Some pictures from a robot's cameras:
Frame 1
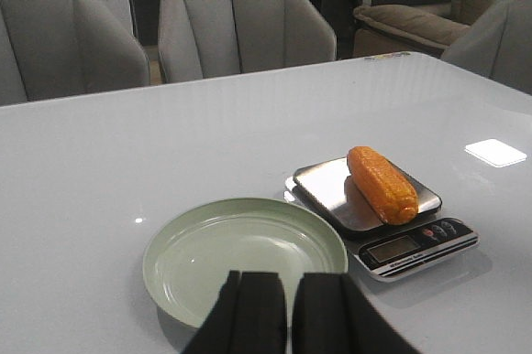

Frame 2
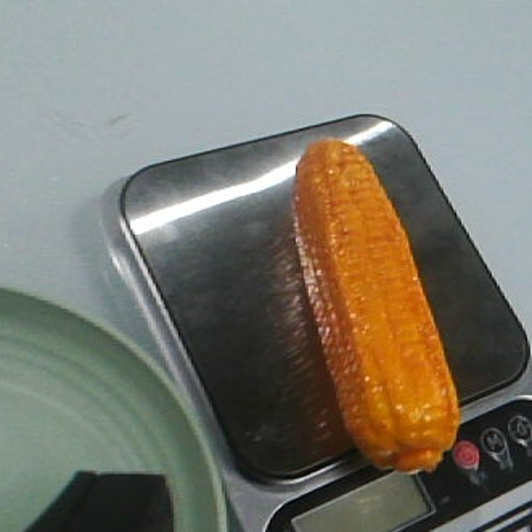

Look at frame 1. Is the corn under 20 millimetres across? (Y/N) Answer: N
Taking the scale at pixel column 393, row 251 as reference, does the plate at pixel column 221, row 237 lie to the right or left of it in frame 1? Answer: left
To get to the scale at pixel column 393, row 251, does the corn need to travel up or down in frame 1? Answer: down
